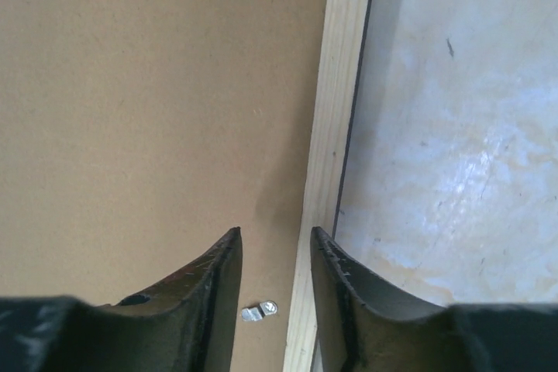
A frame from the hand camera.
With respect to the fingers, the brown hardboard backing sheet at 136,102 is located on the left.
In camera coordinates, the brown hardboard backing sheet at 136,102 has a depth of 7 inches.
